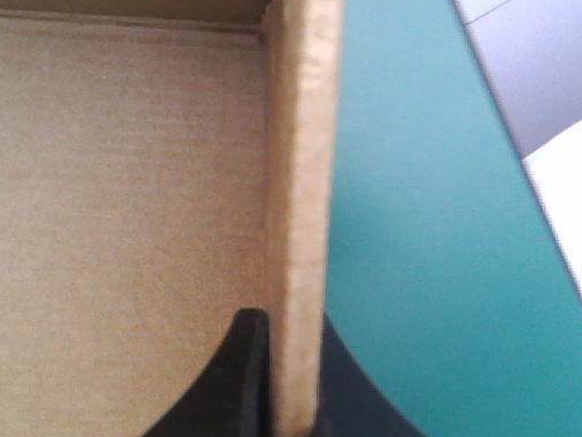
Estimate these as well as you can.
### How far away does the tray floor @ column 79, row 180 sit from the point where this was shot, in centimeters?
~16.4 cm

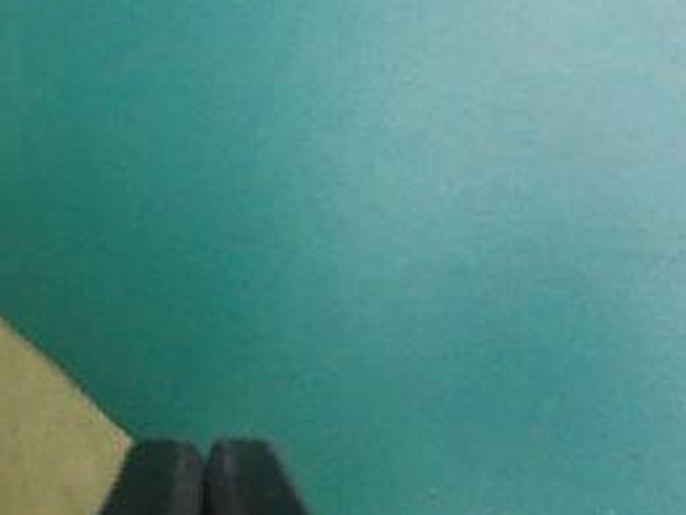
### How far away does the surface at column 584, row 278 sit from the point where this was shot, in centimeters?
~26.5 cm

